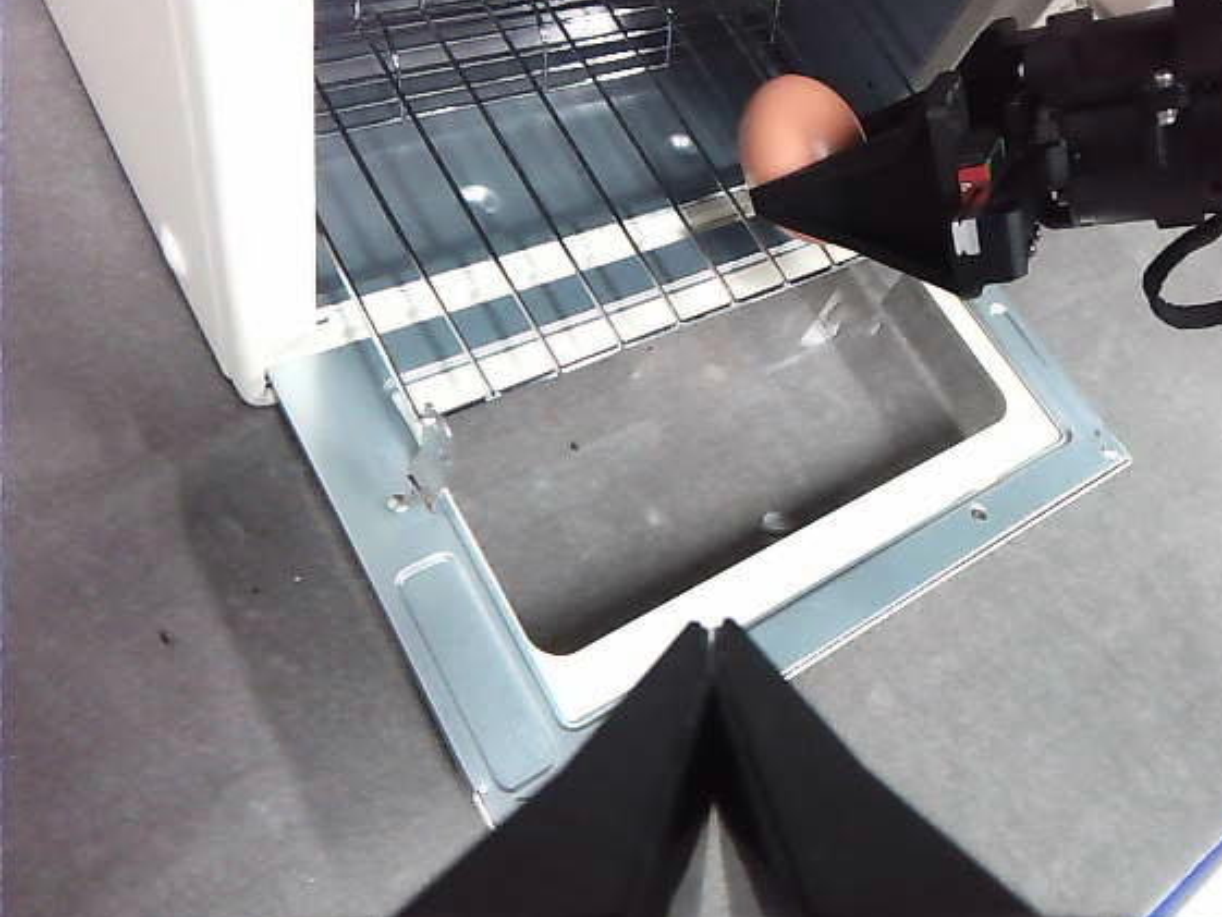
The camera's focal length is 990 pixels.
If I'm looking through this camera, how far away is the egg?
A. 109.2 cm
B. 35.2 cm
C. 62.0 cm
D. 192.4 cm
B
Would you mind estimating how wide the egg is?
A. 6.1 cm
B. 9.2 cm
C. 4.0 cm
C
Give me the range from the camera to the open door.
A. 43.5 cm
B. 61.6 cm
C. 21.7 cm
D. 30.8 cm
D
